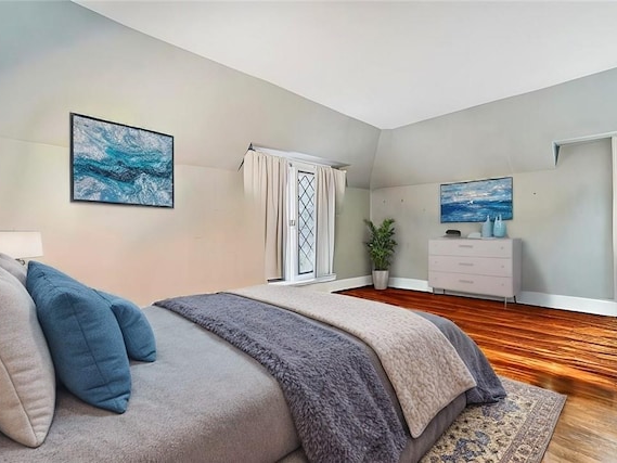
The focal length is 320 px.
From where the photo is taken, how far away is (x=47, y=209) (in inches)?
107

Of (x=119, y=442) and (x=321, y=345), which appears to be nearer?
(x=119, y=442)

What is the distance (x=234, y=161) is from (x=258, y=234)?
3.34ft

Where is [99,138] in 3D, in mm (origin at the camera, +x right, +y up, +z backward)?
(-1935, 860, -2899)

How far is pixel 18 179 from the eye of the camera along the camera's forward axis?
2602 millimetres

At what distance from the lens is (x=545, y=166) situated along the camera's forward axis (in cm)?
450

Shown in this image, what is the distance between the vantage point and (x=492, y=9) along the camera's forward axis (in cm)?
232

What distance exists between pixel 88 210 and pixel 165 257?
86 centimetres

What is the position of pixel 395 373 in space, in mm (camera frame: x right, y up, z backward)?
(348, -573, -1310)

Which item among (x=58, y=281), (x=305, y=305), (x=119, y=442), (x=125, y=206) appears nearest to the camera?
(x=119, y=442)

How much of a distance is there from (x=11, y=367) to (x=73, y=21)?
8.45 feet

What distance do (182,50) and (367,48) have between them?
5.27ft

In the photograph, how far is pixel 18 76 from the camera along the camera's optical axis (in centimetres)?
233

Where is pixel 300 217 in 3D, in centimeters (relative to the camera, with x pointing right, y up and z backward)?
(-12, 22, -500)

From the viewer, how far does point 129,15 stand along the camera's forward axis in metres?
2.32

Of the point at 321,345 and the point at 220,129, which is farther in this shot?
the point at 220,129

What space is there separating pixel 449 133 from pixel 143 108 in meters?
4.03

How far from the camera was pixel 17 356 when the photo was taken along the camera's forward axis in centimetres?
73

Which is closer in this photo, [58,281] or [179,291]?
[58,281]

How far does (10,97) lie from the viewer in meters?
2.39

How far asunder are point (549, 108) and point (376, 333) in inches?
158

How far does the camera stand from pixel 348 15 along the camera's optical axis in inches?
92.5

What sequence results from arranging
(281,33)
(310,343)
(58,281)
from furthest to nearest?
(281,33) > (310,343) > (58,281)
